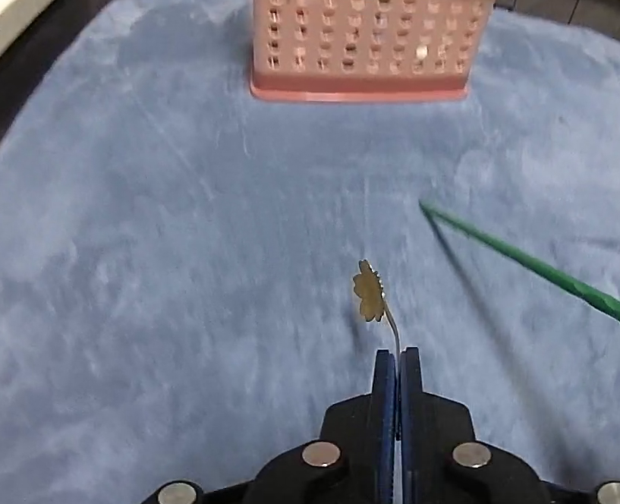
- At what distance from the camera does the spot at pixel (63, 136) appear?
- ~0.333 m
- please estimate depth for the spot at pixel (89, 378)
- ~0.227 m
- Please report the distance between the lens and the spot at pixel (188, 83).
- ~0.372 m
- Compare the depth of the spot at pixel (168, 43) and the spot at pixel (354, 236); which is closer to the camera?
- the spot at pixel (354, 236)
